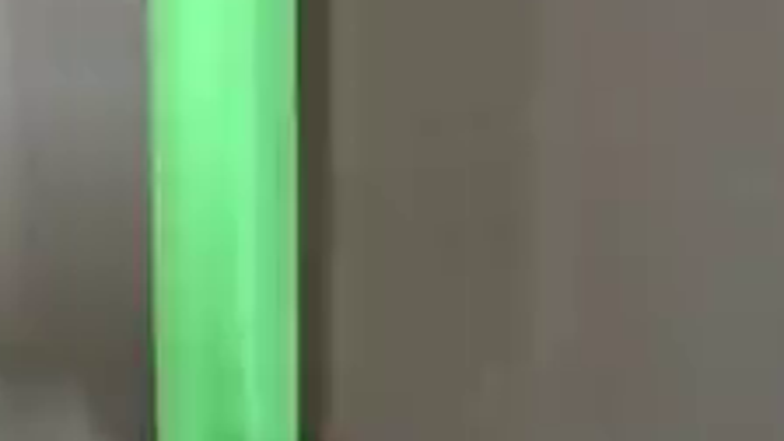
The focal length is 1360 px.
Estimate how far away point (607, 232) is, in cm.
15.6
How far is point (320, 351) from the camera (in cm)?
15.9
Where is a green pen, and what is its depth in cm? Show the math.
Position in the image: (225, 145)
Opposite edges: (148, 140), (299, 139)
Size in the image = sqrt((299 - 148)^2 + (140 - 139)^2) = 151 px
True size ≈ 1.5 cm
Depth = focal length * true size / size in the image = 1360 * 1.5 / 151 = 13.5 cm
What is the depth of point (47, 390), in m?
0.160
